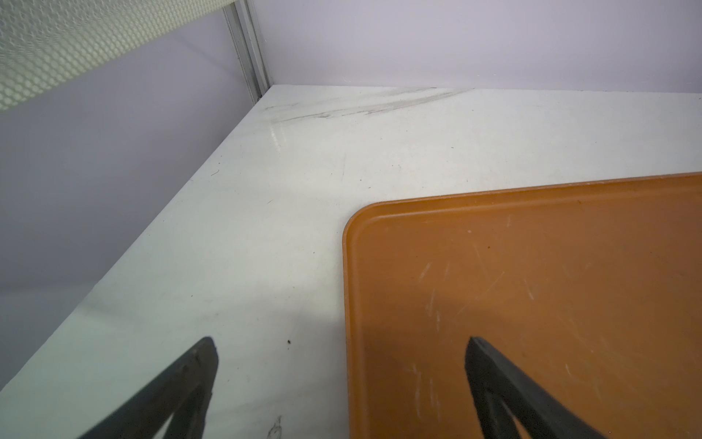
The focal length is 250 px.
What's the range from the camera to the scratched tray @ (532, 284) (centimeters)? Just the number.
15.9
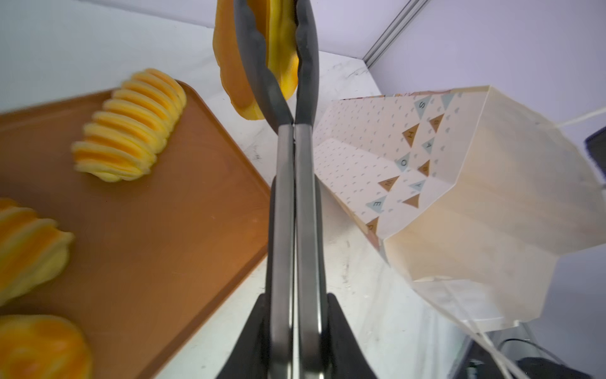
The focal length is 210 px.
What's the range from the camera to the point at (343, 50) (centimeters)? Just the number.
64.7
